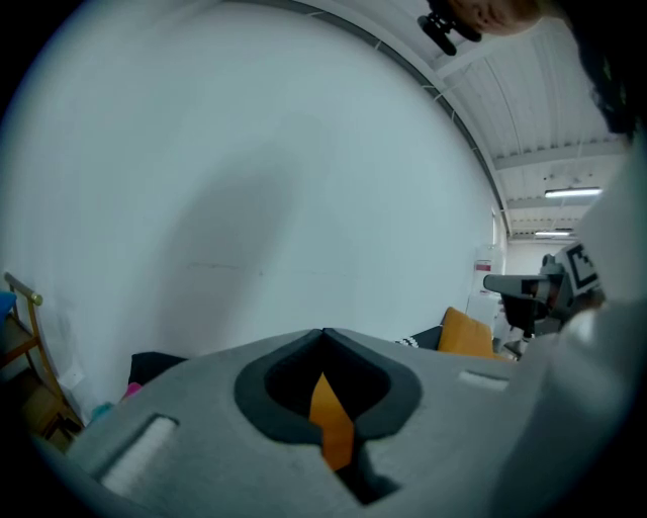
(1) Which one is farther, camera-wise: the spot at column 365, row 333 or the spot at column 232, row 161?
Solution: spot at column 365, row 333
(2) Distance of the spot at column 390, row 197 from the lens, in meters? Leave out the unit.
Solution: 0.579
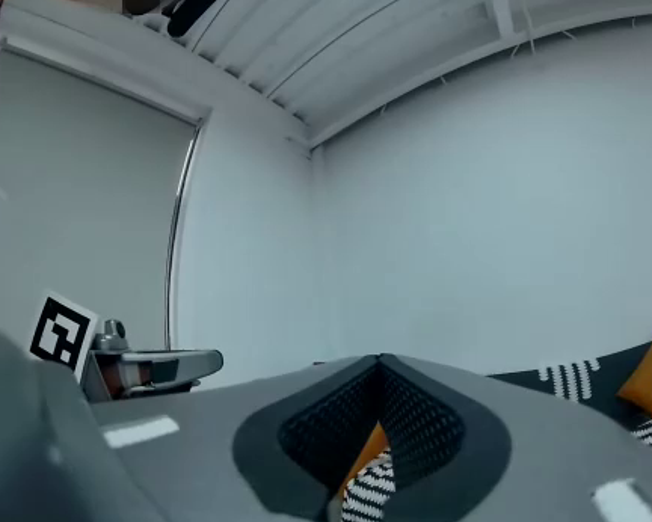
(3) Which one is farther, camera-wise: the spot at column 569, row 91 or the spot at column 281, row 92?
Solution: spot at column 281, row 92
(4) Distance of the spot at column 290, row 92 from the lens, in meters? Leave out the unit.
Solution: 1.663
